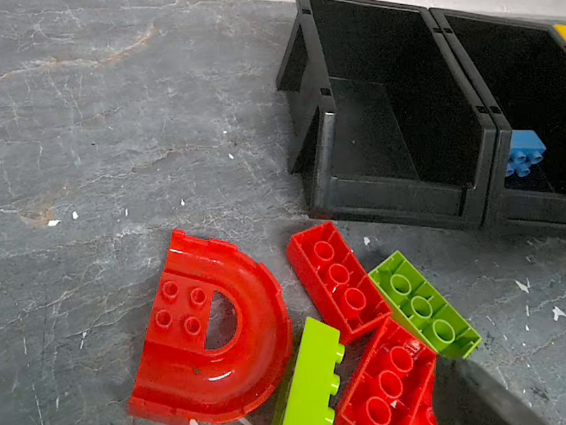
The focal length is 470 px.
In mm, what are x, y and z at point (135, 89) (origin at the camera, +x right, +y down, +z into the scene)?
(-126, -98, 374)

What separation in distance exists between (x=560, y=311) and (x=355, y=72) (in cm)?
23.2

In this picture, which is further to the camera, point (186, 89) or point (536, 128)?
point (536, 128)

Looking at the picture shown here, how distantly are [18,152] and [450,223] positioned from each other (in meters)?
0.305

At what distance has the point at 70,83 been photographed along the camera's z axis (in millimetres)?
357

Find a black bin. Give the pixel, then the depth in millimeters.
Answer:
(398,199), 331 millimeters

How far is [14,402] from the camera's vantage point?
0.768ft

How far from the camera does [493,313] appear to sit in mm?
349

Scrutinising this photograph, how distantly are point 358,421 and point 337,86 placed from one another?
0.896 ft

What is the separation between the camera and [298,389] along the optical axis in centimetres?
24.9

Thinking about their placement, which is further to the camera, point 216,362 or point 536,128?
point 536,128

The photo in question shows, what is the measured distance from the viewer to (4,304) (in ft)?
0.840

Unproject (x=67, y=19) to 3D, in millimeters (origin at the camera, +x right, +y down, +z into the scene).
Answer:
(-206, -171, 400)

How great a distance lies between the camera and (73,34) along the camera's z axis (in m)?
0.391

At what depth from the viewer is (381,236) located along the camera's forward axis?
0.360 m

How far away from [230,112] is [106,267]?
6.51 inches

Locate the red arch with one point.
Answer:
(258,308)

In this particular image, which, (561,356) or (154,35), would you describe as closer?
(561,356)

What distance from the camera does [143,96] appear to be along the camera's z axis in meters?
0.372
